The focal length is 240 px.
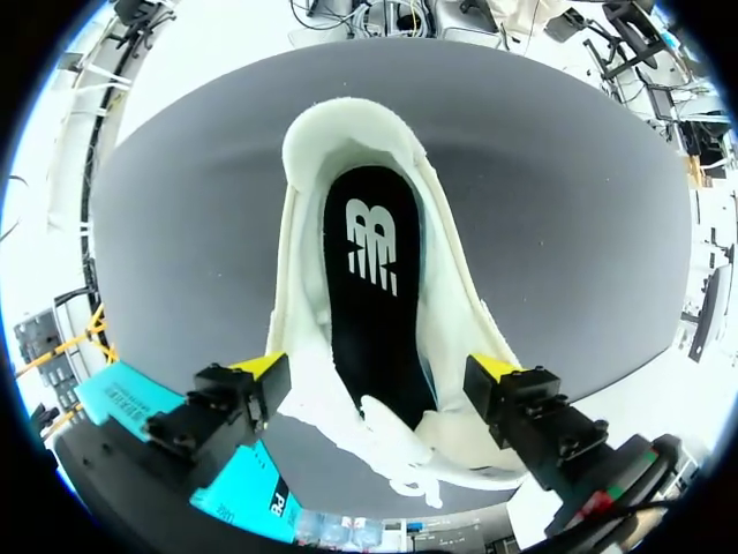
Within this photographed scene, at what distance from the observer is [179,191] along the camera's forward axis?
0.185 m

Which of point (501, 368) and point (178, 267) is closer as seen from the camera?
point (501, 368)

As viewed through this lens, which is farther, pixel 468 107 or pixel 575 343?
pixel 575 343

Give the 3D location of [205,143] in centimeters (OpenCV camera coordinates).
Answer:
(-17.4, -12.7, 17.6)

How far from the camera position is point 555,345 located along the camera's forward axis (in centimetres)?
19.3

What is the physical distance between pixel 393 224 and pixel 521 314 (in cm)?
14.6

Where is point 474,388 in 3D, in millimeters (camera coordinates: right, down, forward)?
(43, 53, 92)

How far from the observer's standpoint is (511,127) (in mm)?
161

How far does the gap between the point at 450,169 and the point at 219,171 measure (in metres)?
0.206

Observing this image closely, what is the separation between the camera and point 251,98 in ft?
0.546

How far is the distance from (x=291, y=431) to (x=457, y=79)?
404 mm

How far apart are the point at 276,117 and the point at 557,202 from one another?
0.263m

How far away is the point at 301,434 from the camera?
22.8cm

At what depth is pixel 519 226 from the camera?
0.176 m

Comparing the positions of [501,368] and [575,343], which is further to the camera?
[575,343]

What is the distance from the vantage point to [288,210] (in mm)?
104

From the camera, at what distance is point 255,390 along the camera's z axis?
70 millimetres

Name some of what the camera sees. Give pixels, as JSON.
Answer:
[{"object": "white shoe", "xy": [347, 127]}]
